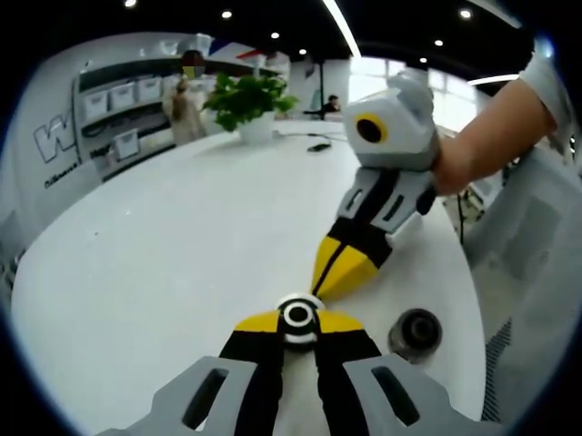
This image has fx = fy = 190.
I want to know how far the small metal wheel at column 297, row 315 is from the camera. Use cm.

12.2

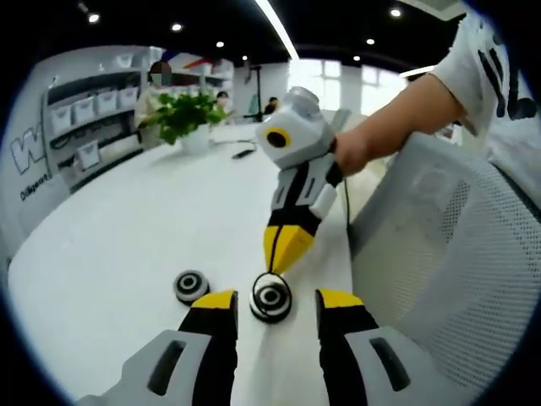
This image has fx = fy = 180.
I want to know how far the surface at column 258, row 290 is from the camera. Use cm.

16.6

